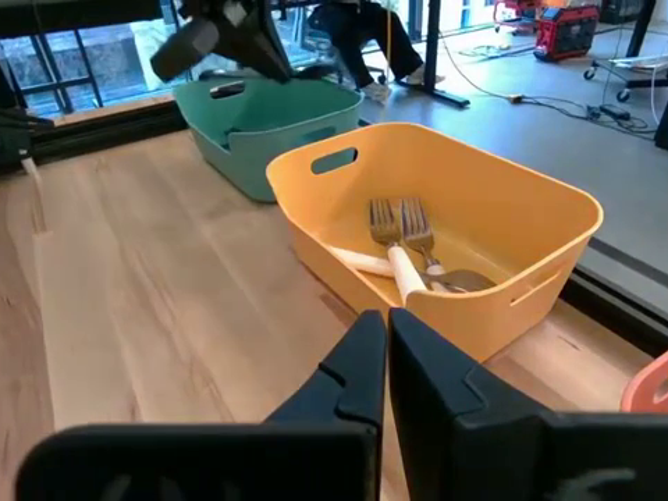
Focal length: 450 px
Question: Depth-wise, the orange bin located at x=446, y=238 or point x=629, y=28: which comes first?
Answer: orange bin located at x=446, y=238

Question: Could you estimate how far point x=100, y=298 is from the camera, in cm? Digits only.
Answer: 34.3

Question: Is point x=553, y=388 further away from the camera than point x=388, y=223? Return a boolean.
Answer: false

Question: What is the depth value of point x=415, y=39, in cm? Digits only.
Answer: 355.3

Question: Of point x=13, y=116 and point x=471, y=368, which is a longer way from the camera?
Answer: point x=13, y=116

Question: Please compute the straight-line distance between point x=415, y=39 and the orange bin located at x=446, y=238. Answer in cm. Digits only.
Answer: 363.4

Question: Compute the norm of the vector from point x=553, y=388 to point x=13, y=116. Answer in cm. Digits only.
Answer: 66.7

